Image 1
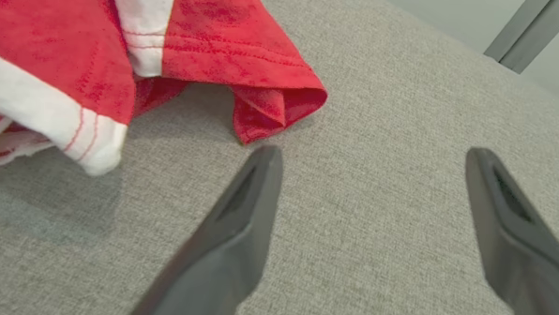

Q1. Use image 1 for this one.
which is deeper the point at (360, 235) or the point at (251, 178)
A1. The point at (360, 235)

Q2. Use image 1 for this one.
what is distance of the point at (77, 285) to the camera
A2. 174 millimetres

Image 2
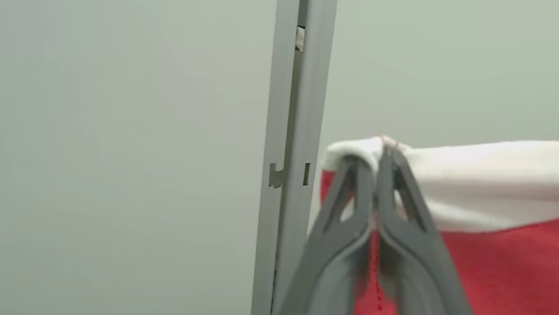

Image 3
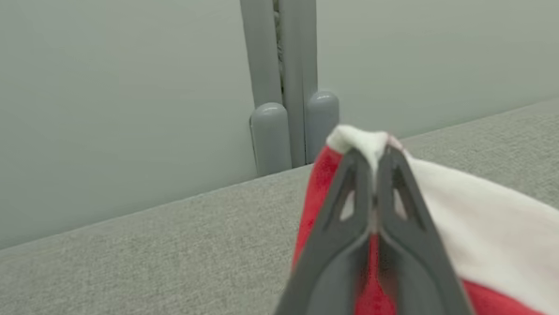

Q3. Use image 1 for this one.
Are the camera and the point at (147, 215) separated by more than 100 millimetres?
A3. Yes

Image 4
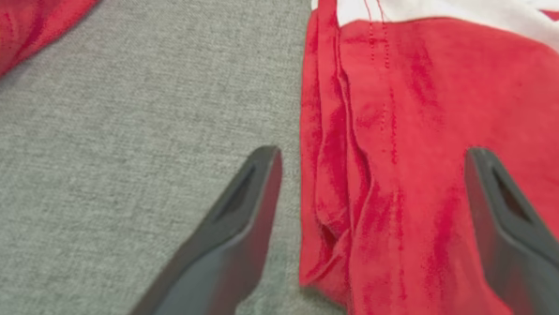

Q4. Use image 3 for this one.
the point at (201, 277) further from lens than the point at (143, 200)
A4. No

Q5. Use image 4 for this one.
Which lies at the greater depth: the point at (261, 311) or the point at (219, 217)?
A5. The point at (261, 311)

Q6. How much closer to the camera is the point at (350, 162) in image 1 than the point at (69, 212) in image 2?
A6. 333 millimetres

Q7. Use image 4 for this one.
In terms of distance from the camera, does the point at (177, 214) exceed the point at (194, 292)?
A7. Yes

